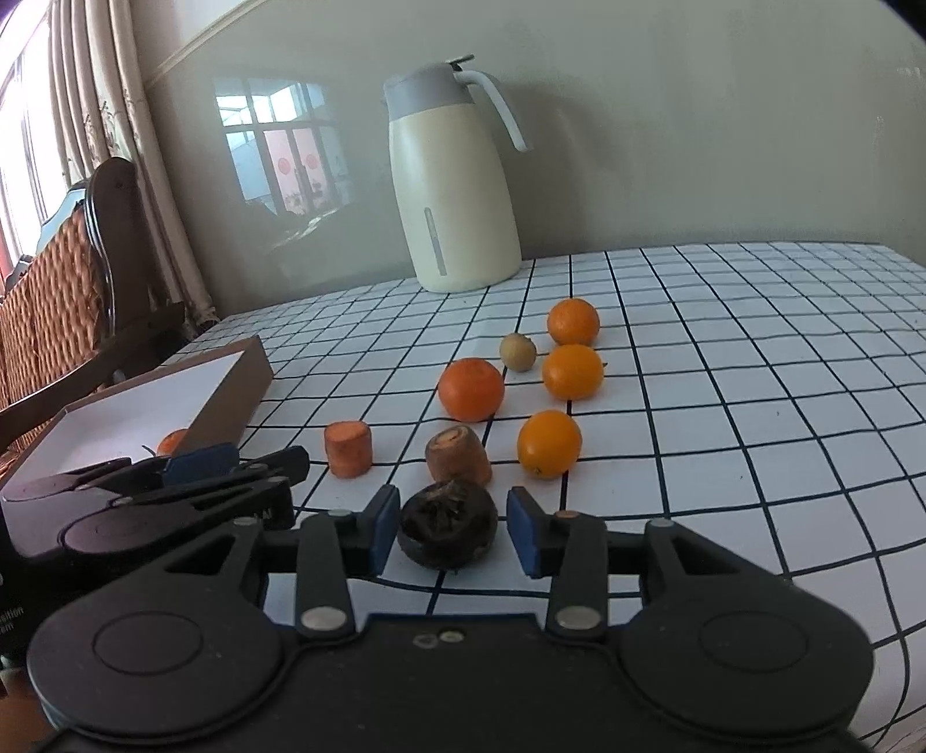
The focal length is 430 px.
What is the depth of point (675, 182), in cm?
47.3
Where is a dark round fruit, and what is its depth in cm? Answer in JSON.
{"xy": [448, 524], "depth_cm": 13.9}
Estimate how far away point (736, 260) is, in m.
0.41
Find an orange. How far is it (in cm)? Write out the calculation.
Location: (551, 438)
Endpoints: (549, 410), (549, 478)
Span in pixels = 478 - 410 = 68 px
True span: about 3.2 cm
Distance = focal length * true span / span in pixels = 430 * 3.2 / 68 = 20.2 cm
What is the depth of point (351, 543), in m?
0.09
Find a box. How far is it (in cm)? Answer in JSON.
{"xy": [213, 404], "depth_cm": 28.1}
